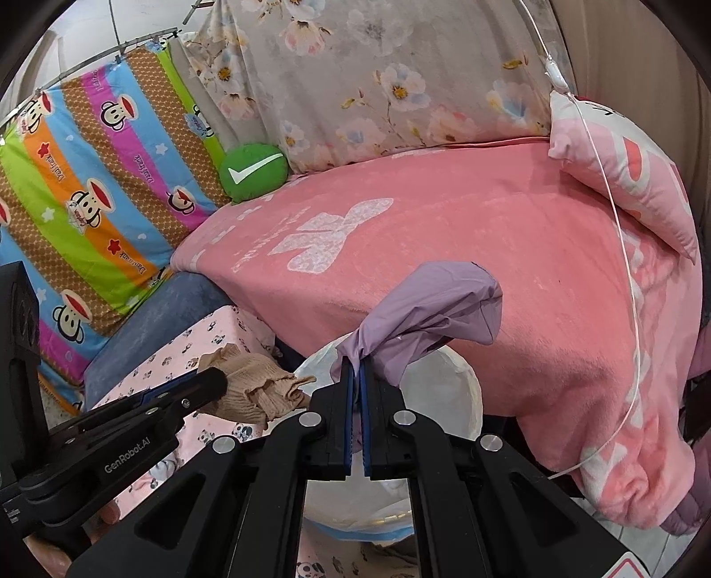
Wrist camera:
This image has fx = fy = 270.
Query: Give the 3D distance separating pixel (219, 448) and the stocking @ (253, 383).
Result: 0.098 metres
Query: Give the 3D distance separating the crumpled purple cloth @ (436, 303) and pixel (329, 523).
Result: 0.219 metres
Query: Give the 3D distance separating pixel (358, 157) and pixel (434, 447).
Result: 1.107 metres
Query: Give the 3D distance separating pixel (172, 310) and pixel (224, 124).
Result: 0.945 metres
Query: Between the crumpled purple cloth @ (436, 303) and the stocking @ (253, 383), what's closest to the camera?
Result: the crumpled purple cloth
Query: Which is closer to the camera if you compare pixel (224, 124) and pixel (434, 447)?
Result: pixel (434, 447)
